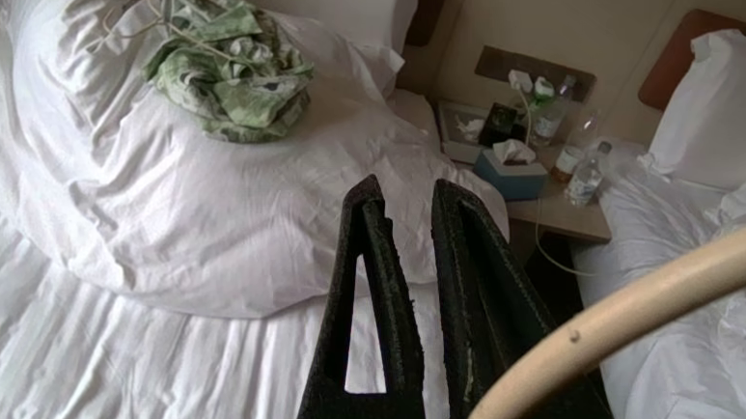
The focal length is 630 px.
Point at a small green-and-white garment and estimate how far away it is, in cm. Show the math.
Position in the image: (243, 94)
Edge pixels: (160, 3), (292, 125)
Apparent size = √((292 − 160)² + (125 − 3)²) = 180 px
True size ≈ 29.1 cm
Depth = focal length × true size / apparent size = 630 × 29.1 / 180 = 101.8 cm
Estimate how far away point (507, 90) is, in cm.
183.6
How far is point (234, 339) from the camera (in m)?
1.021
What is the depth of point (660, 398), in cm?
125.8
